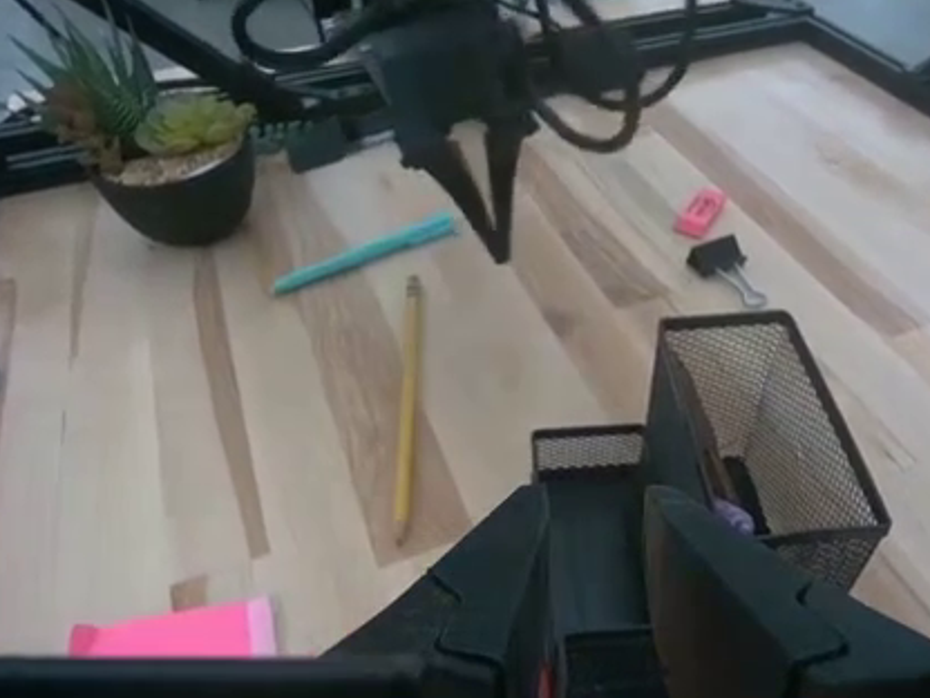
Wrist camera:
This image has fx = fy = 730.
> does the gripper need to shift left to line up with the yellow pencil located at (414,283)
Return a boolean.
true
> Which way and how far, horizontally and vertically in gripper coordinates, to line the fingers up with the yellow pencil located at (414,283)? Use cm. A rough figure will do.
left by 8 centimeters / down by 4 centimeters
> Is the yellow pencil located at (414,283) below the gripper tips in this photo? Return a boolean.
false
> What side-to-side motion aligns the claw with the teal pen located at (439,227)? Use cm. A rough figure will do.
left by 7 centimeters
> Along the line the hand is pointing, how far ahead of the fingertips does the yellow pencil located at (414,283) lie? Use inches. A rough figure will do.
about 14 inches
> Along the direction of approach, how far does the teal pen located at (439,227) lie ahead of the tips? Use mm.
about 405 millimeters
